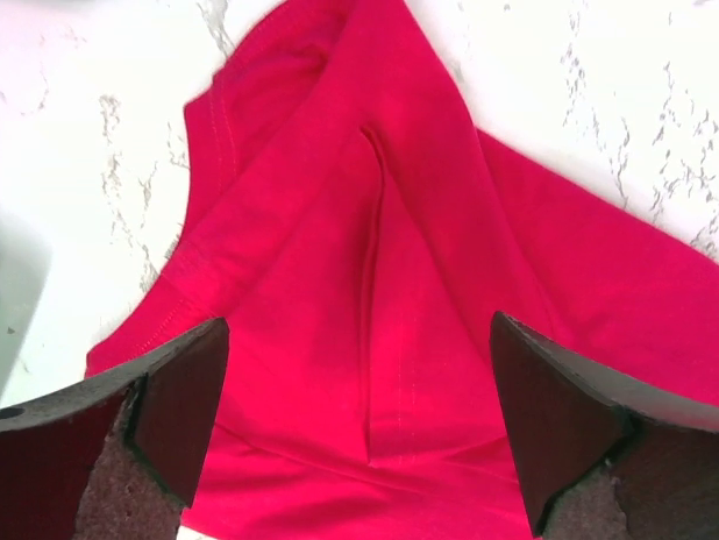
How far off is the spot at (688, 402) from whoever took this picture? Approximately 8.4 centimeters.
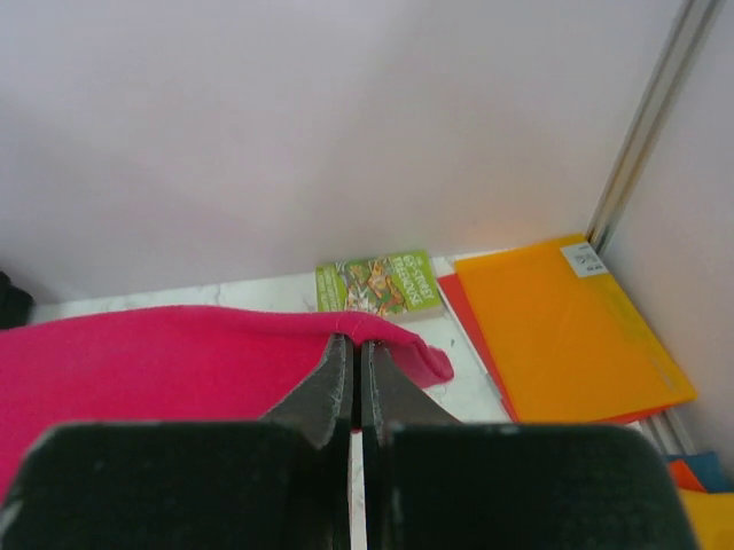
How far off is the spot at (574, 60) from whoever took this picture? Approximately 53.8 centimeters.
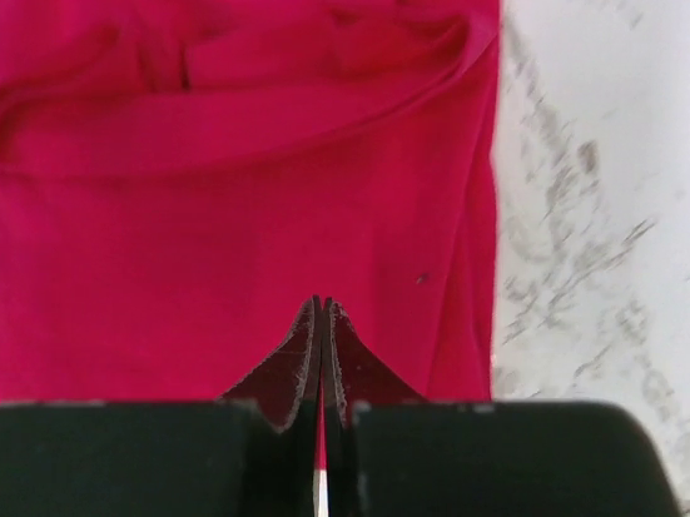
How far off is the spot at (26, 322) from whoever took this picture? Approximately 22.5 centimeters.
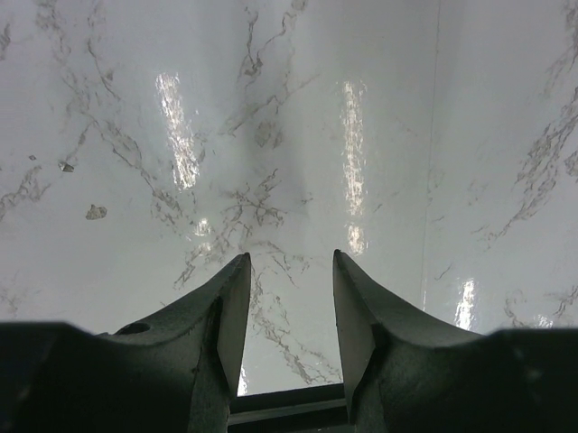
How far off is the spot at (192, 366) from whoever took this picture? Approximately 6.6 centimeters.
